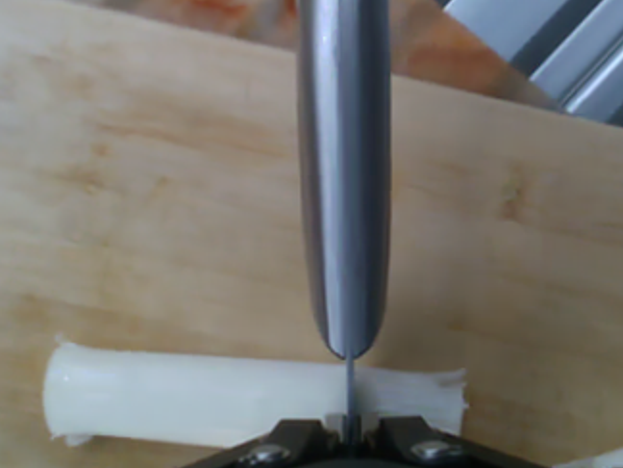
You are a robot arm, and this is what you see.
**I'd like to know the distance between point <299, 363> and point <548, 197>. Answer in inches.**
Approx. 3.9 in.

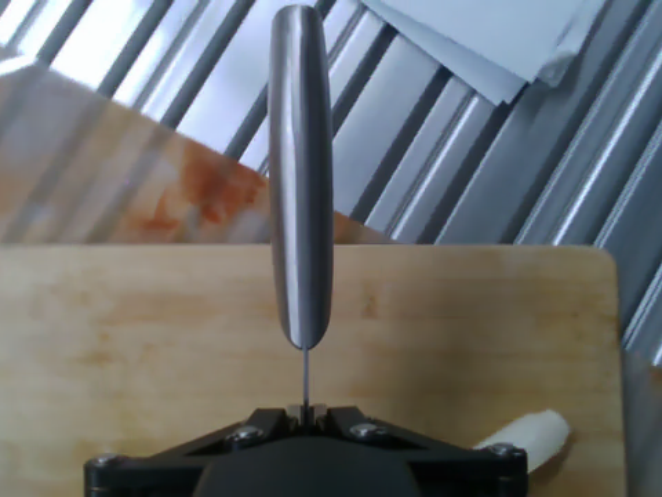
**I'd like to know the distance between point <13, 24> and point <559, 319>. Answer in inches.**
Approx. 13.5 in.

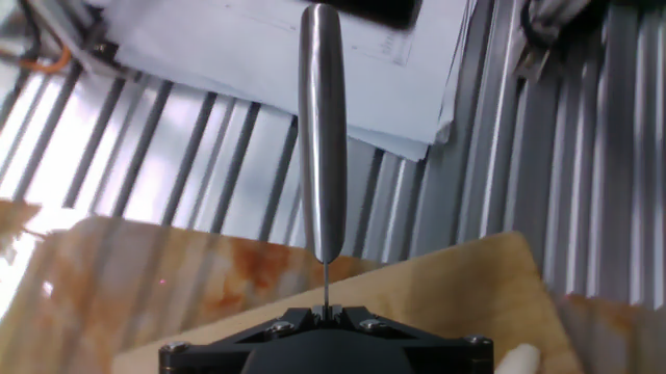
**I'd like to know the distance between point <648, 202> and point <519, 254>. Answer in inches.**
Approx. 6.0 in.

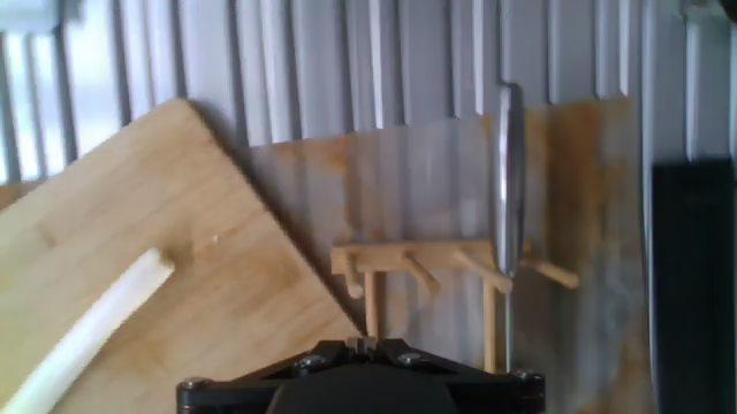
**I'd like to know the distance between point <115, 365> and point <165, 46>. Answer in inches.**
Approx. 7.9 in.

